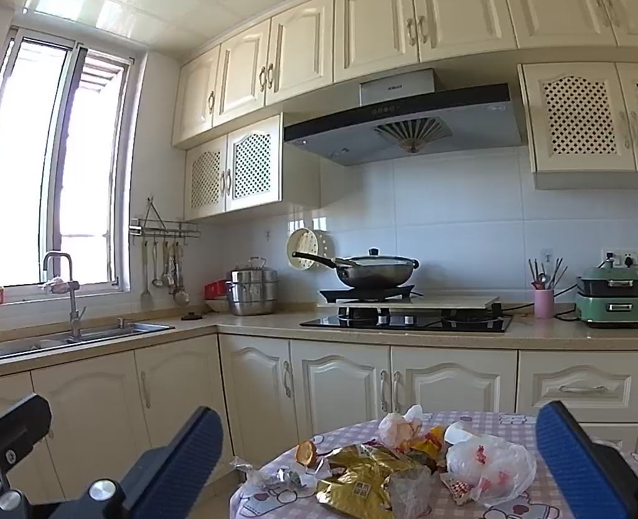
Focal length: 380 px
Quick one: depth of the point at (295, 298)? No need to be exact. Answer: 211 centimeters from the camera.
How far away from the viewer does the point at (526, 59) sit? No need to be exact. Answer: The depth is 114 centimeters.
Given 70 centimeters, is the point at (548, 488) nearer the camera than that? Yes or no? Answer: yes
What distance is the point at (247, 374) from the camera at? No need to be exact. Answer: Roughly 155 centimeters from the viewpoint.
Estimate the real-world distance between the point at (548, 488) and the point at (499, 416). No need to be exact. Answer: About 27 centimeters, straight-line.
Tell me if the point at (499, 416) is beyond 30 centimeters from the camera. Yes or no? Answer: yes
